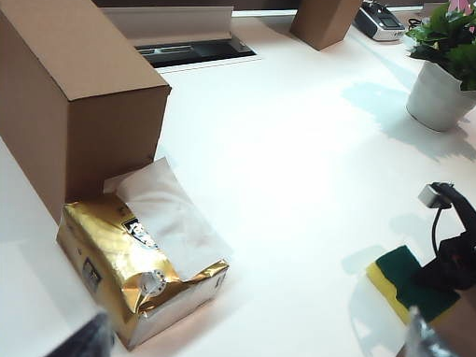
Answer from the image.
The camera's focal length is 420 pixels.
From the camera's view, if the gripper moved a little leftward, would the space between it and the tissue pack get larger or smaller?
smaller

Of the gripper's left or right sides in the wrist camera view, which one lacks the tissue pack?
right

